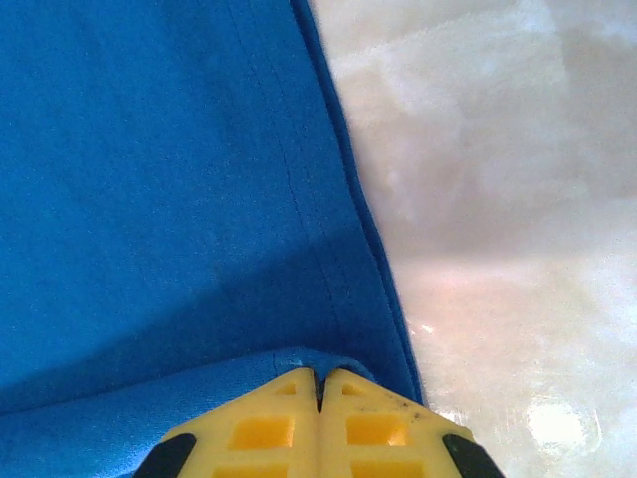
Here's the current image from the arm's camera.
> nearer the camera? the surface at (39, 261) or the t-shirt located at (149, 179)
t-shirt located at (149, 179)
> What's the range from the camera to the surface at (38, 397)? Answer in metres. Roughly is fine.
0.18
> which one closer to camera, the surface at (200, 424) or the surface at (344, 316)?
surface at (200, 424)
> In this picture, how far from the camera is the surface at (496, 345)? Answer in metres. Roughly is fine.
0.12
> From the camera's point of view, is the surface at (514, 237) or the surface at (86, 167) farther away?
surface at (86, 167)
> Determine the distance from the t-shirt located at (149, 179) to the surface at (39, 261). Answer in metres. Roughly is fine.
0.07
